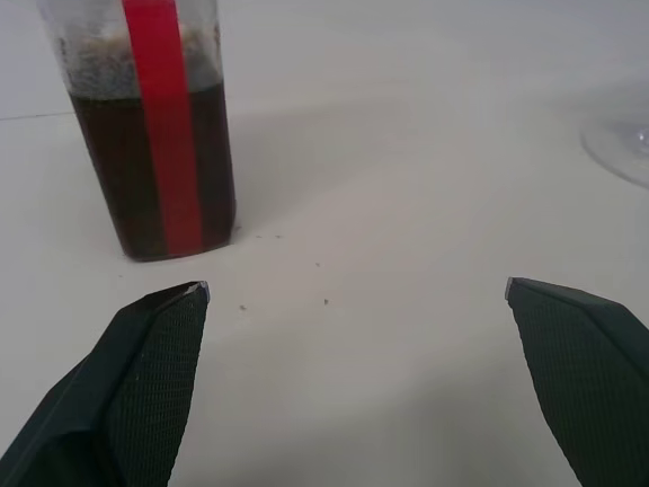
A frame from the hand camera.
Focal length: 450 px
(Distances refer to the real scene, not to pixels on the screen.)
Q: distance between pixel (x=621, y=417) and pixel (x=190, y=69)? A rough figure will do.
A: 5 inches.
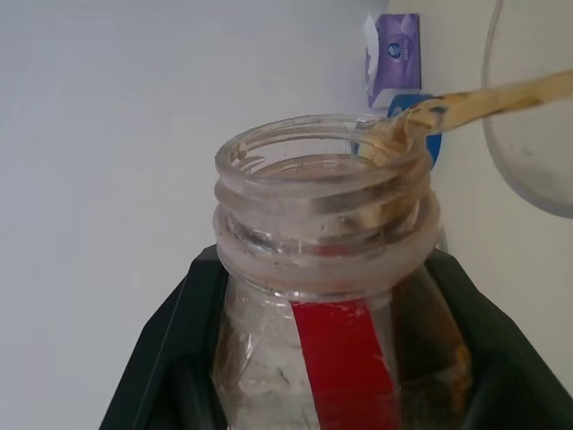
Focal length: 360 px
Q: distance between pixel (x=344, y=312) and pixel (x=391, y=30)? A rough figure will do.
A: 23 inches.
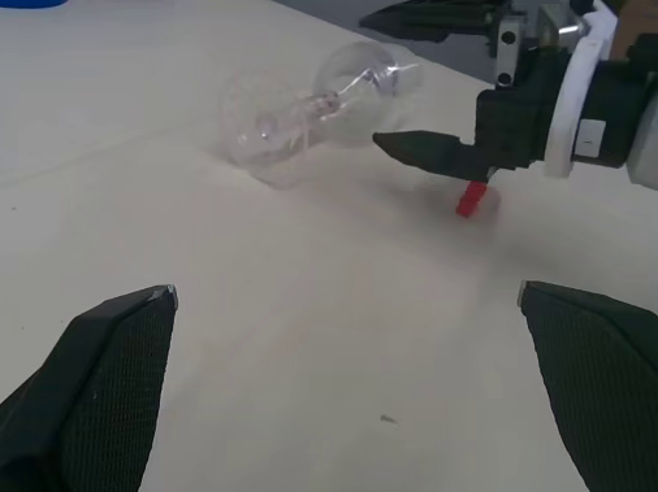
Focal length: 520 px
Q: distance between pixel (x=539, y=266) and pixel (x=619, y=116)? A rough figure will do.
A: 4 inches.
